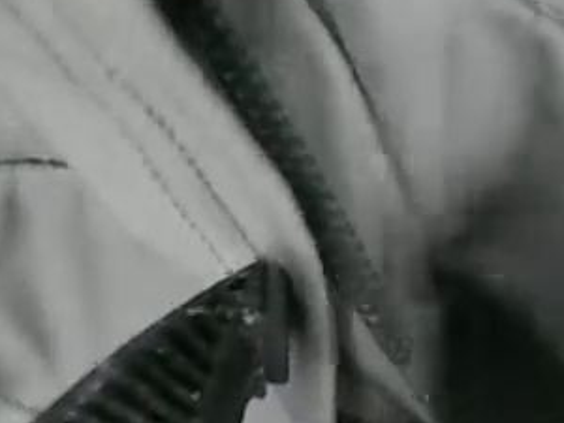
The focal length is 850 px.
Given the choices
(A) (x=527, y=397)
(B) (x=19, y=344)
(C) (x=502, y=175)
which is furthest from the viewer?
(B) (x=19, y=344)

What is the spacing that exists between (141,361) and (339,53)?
0.049 meters

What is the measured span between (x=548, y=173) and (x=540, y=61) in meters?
0.018

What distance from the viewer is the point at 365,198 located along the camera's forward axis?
129 millimetres

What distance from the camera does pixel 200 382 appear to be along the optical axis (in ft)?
0.349

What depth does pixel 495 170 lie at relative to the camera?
123 mm

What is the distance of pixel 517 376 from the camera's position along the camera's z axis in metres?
0.105

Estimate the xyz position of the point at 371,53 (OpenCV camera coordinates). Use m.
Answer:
(0.012, -0.022, 0.118)

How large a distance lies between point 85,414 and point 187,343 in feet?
0.057

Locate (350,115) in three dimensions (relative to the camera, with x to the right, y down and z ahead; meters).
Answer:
(0.010, -0.014, 0.123)

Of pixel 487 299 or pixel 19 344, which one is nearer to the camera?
pixel 487 299

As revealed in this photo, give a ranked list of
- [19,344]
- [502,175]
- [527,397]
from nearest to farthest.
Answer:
1. [527,397]
2. [502,175]
3. [19,344]

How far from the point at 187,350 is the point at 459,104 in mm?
50

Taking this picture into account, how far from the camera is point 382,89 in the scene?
0.394 ft

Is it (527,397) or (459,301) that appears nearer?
(527,397)

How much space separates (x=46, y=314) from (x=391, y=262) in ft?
0.192

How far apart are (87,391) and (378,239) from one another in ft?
0.165

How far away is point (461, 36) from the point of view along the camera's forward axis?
114 mm

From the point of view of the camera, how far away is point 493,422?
0.097 m

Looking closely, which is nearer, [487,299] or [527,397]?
[527,397]

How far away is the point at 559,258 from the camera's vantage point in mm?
128

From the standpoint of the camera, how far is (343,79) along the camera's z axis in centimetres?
12.0

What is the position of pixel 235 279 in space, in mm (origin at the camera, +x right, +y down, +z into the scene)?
(-7, 10, 128)
